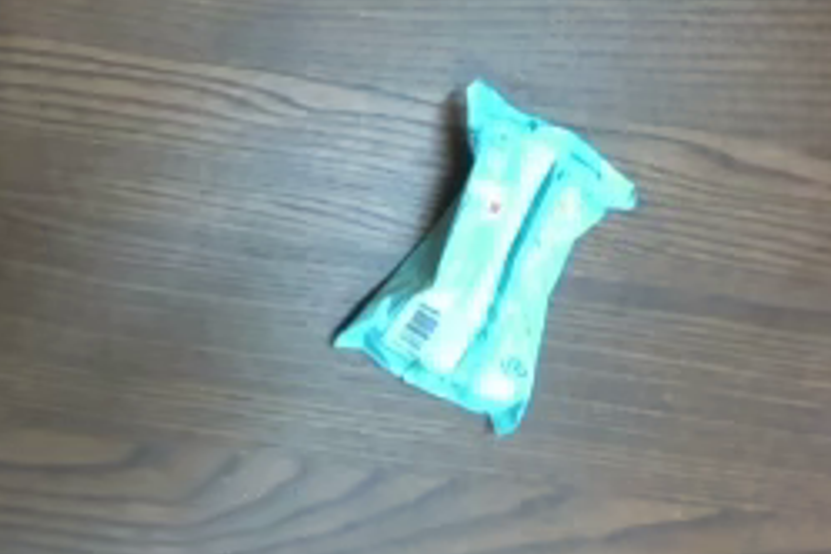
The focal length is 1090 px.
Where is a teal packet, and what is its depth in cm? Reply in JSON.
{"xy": [452, 318], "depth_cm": 44.2}
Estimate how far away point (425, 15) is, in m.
0.486
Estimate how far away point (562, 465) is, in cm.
46.7
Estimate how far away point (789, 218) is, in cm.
49.1
